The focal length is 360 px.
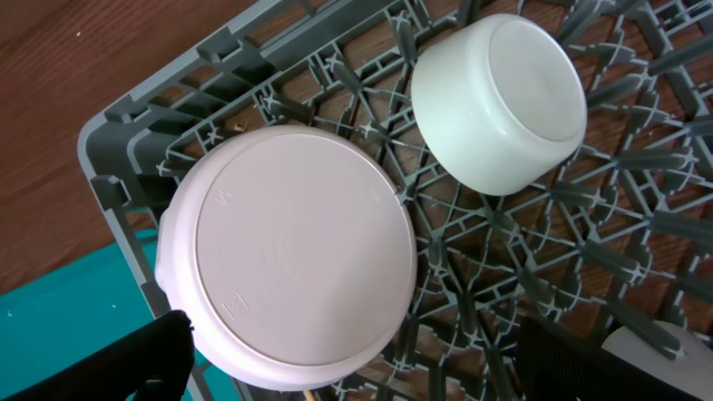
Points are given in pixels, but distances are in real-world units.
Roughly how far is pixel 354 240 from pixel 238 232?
0.080 meters

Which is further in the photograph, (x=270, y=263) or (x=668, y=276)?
(x=668, y=276)

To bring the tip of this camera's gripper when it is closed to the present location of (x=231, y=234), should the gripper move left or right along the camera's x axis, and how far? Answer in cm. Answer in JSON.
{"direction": "left", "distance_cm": 7.2}

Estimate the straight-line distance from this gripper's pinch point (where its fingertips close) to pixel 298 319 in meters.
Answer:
0.134

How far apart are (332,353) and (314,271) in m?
0.052

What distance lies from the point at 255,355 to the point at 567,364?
0.171 meters

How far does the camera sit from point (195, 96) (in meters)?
0.311

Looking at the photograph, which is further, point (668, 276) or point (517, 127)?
point (668, 276)

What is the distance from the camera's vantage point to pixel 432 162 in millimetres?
316

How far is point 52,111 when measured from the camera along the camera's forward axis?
421mm

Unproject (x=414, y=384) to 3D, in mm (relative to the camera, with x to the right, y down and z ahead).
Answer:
(59, 177, 342)

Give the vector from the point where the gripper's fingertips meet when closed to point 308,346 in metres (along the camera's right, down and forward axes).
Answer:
(-0.027, 0.054, 0.122)

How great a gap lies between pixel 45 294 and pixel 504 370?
0.521 m

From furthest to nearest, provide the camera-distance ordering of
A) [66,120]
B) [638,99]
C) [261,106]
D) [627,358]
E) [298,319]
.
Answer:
[66,120], [261,106], [638,99], [627,358], [298,319]

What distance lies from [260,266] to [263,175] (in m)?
0.058

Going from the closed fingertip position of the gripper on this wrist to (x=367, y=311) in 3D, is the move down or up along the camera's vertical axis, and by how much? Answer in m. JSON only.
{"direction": "down", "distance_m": 0.041}

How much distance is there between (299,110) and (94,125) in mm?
163

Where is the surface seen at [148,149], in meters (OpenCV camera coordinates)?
(-0.194, -0.046, 0.340)

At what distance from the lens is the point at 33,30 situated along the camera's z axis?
419mm

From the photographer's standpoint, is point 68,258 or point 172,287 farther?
point 68,258

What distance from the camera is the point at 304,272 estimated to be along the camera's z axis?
0.230m

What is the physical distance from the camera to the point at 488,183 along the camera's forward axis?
0.226 metres

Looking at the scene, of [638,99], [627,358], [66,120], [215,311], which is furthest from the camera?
[66,120]

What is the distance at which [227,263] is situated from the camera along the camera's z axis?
0.677ft

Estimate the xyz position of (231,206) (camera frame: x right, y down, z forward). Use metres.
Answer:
(-0.073, 0.005, 0.217)

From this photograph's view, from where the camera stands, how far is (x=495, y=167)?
0.215m

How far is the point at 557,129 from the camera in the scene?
0.686ft
